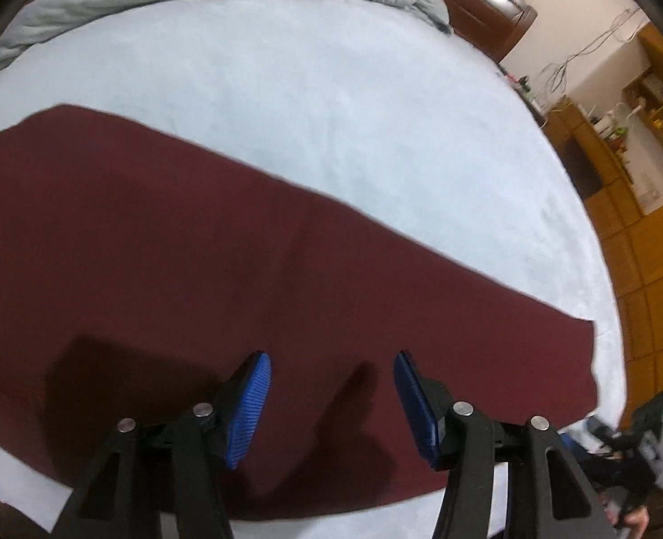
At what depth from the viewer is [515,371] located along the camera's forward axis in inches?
7.20

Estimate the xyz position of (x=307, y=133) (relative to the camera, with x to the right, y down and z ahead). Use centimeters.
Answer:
(-1.9, -11.1, 20.7)

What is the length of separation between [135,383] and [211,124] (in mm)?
176

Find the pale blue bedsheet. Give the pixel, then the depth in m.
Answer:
[332,104], 0.241 m

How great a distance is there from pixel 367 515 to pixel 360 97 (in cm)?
37.0

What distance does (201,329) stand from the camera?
0.383 ft

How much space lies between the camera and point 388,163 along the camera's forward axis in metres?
0.231

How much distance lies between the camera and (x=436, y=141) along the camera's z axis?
0.293 metres

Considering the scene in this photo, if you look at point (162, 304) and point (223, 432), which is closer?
point (223, 432)

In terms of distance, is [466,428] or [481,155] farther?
[481,155]

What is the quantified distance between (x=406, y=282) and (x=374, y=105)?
219 millimetres

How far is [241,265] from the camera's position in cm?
13.6

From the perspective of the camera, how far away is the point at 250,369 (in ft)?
0.322

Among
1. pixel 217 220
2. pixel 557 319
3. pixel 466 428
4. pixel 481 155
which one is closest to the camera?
pixel 466 428

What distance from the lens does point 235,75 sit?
0.682 feet

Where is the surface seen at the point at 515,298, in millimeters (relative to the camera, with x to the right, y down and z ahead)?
(174, 25, 221)

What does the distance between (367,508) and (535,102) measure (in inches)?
86.58

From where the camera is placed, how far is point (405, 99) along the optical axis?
0.316 m

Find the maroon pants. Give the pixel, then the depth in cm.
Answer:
(242, 266), 13.6 cm
